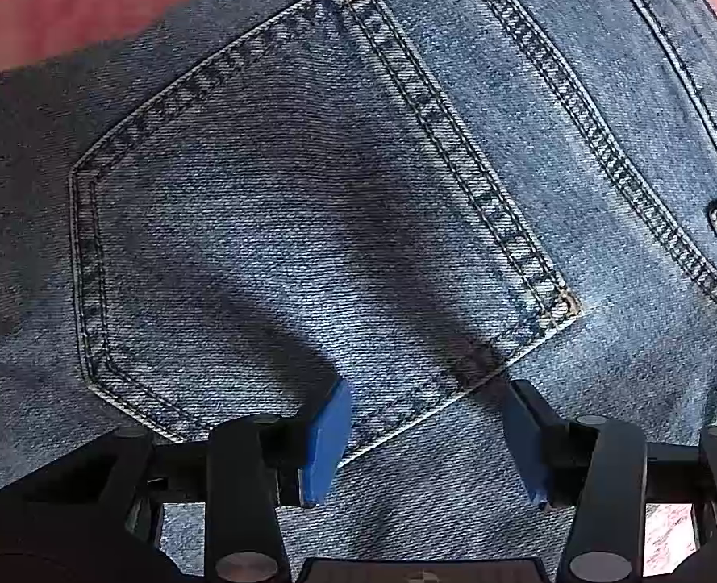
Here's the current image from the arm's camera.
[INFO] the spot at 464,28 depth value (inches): 6.0
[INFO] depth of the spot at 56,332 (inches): 6.0
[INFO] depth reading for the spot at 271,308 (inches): 6.0
